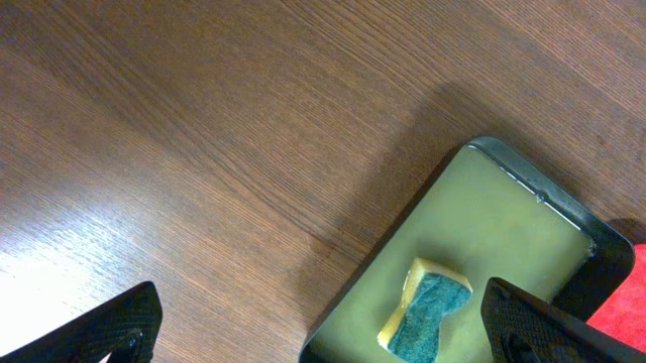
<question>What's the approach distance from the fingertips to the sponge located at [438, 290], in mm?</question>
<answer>151 mm</answer>
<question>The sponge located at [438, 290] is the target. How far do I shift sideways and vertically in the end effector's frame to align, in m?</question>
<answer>0.103 m right and 0.145 m down</answer>
